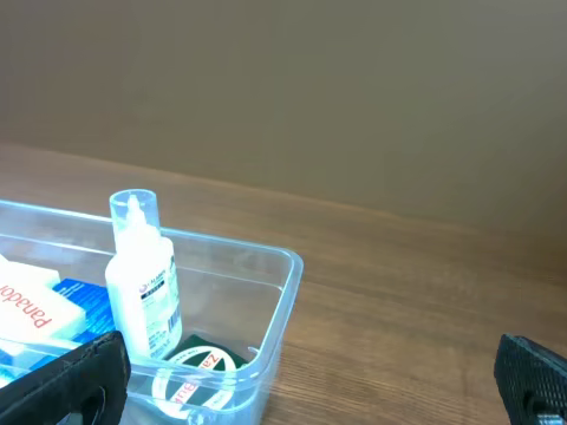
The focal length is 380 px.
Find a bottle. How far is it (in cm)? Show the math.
Pixel: (141, 270)
Edges: (107, 278), (175, 270)
Apparent size = √((175 - 107)² + (278 - 270)²) = 68 px
Actual size ≈ 4.7 cm
Distance from the camera = focal length · actual size / apparent size = 380 · 4.7 / 68 = 26.3 cm
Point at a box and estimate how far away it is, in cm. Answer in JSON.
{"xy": [238, 275], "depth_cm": 31.8}
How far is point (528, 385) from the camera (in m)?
0.08
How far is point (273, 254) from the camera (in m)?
0.30
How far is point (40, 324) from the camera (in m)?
0.26
